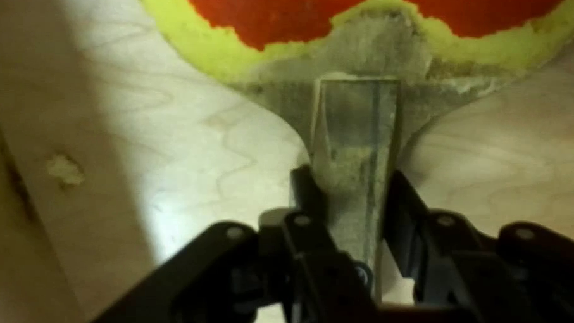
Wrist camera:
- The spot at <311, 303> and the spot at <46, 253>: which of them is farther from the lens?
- The spot at <46, 253>.
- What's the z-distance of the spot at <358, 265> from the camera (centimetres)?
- Approximately 15.3cm.
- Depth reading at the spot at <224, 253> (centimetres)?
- Approximately 11.1cm.
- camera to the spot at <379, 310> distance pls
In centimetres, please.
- Approximately 9.0cm.
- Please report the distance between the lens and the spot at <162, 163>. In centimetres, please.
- Approximately 16.6cm.
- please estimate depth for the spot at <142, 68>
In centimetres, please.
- Approximately 15.2cm.
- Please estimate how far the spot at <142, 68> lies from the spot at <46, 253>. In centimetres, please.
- Approximately 8.2cm.
